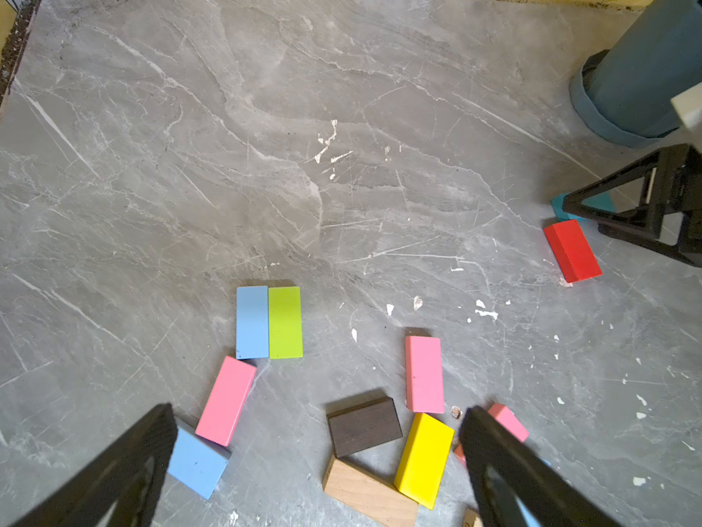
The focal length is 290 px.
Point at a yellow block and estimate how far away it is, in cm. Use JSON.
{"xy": [420, 469], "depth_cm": 24.4}
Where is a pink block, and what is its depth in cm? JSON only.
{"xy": [220, 416], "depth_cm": 24.3}
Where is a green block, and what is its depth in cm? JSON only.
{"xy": [285, 297], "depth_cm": 27.5}
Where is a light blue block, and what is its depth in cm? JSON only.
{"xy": [200, 458], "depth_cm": 23.4}
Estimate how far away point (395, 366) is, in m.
0.281
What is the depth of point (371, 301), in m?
0.296
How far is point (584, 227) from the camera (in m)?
0.339
